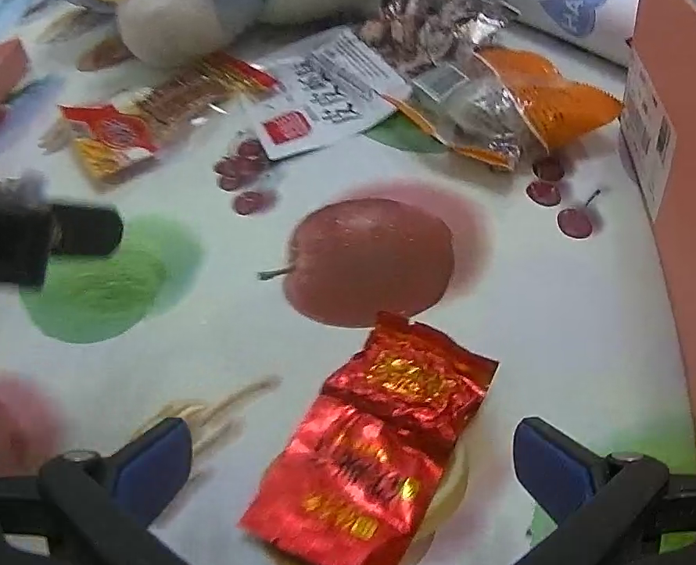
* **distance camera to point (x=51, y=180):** 35 cm.
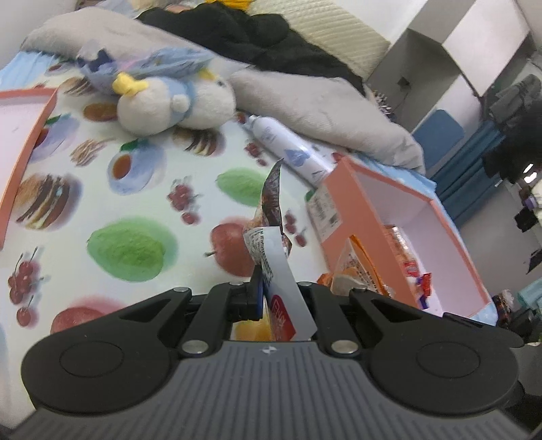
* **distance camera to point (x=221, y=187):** 39 cm.
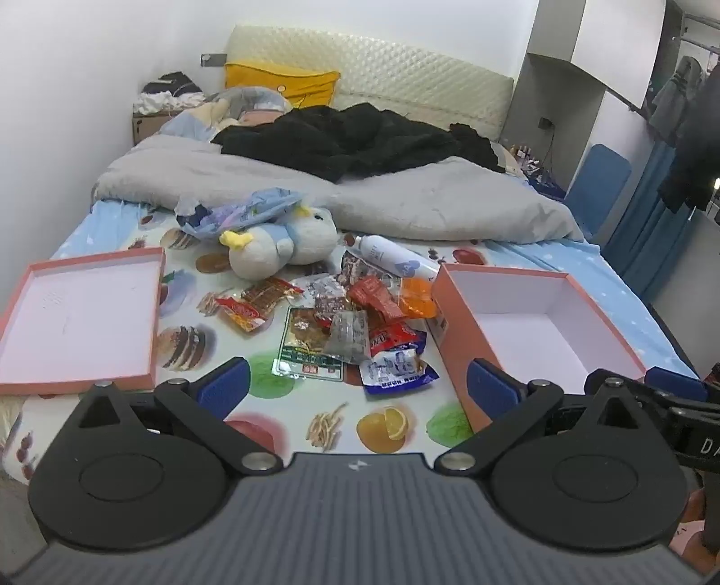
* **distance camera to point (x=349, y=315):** 52 cm.
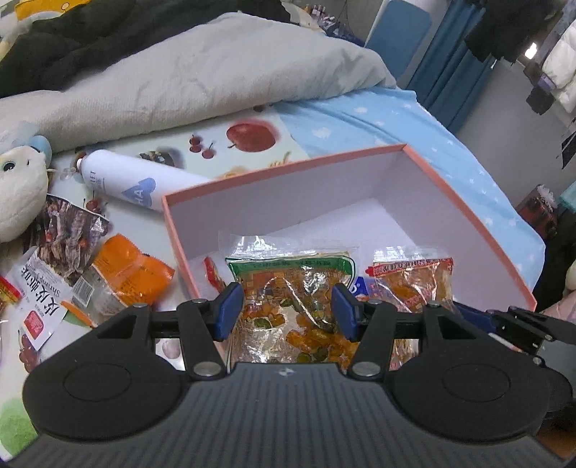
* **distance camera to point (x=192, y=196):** 22 cm.
